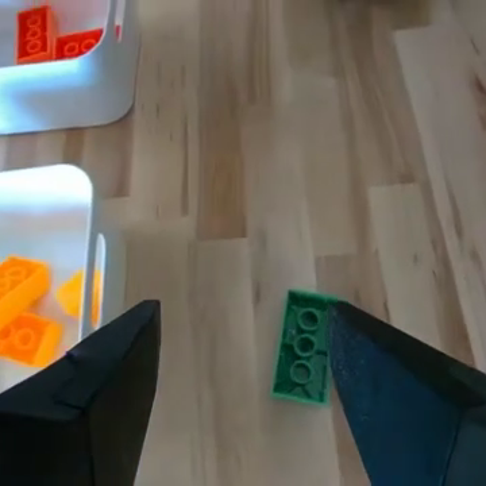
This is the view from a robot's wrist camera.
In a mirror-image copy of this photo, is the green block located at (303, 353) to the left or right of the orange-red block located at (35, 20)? left
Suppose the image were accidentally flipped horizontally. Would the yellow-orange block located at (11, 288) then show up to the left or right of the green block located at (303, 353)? right
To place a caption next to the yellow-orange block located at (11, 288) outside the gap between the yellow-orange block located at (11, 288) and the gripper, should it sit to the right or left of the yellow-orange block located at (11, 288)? left
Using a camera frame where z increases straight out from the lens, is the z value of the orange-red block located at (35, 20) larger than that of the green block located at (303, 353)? yes
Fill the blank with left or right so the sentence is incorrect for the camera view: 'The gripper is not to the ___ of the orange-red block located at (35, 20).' right
